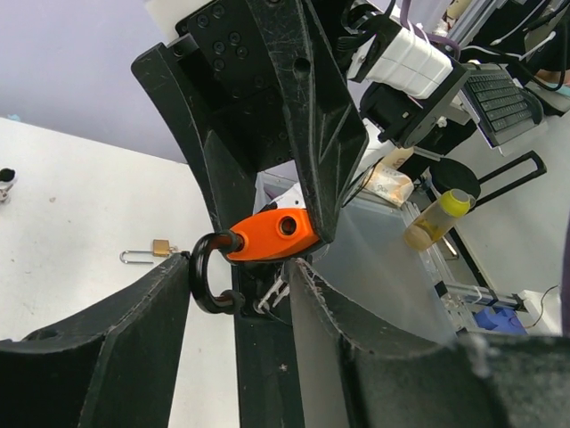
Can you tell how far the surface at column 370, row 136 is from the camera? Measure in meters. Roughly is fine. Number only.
0.55
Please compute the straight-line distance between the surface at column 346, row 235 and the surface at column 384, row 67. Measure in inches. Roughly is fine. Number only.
22
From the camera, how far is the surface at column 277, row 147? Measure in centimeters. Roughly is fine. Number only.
24
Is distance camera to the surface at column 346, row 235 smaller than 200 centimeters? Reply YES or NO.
YES.
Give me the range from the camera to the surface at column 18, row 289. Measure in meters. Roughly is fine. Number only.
0.49
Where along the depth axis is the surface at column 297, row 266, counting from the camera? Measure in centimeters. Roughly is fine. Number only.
13
